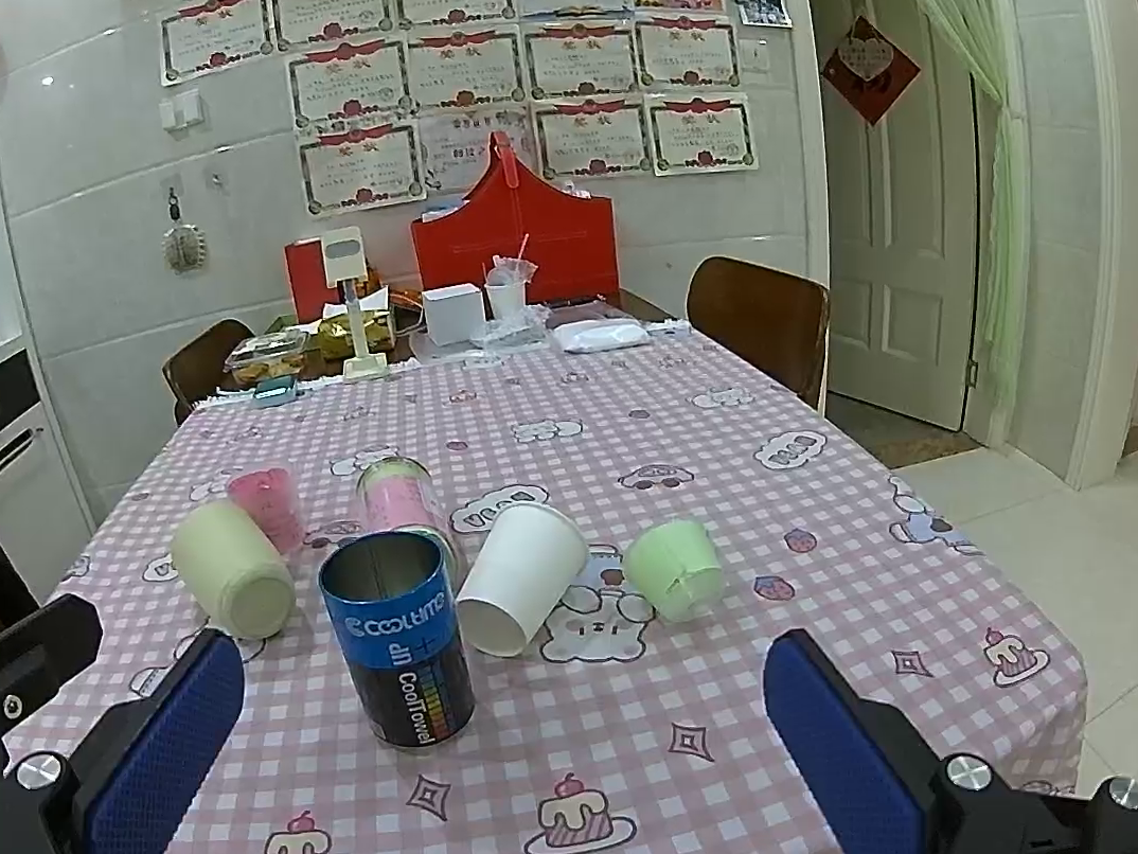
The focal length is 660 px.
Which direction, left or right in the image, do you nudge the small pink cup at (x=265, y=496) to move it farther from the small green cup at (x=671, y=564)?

left

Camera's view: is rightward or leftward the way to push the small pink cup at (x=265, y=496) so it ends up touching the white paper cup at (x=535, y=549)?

rightward

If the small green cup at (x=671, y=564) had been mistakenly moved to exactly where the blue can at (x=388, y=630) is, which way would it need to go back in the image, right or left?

right

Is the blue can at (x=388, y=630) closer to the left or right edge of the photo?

left

